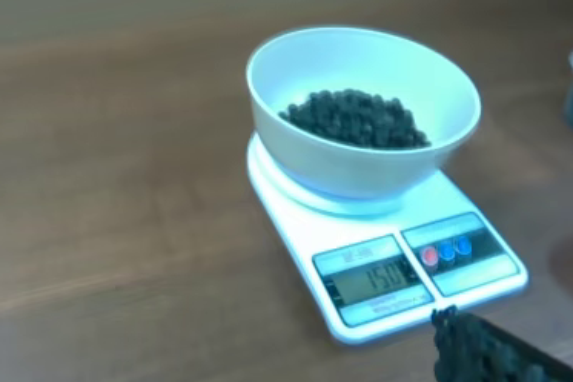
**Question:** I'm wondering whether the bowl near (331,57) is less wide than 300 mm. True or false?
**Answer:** True

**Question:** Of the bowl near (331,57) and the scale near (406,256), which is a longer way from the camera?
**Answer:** The bowl

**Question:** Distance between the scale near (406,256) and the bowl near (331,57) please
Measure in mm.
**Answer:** Approximately 183 mm

